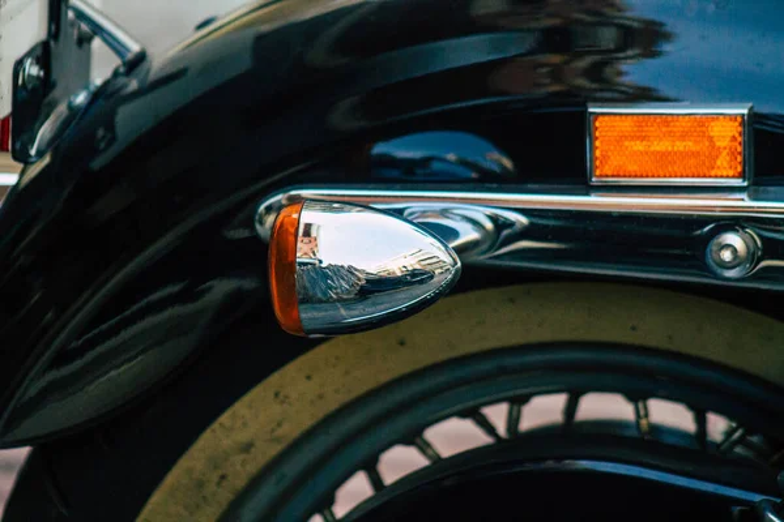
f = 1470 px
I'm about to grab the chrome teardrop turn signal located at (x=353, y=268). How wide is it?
Around 0.064 m across.
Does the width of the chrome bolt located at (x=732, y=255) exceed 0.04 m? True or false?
false
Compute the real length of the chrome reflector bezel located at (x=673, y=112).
Approximately 0.085 m.
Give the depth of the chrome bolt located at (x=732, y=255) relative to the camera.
0.745 m from the camera.
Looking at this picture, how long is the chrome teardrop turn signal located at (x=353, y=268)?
It's 0.095 m long.
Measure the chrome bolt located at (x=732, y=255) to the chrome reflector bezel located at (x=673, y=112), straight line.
The distance is about 0.078 m.
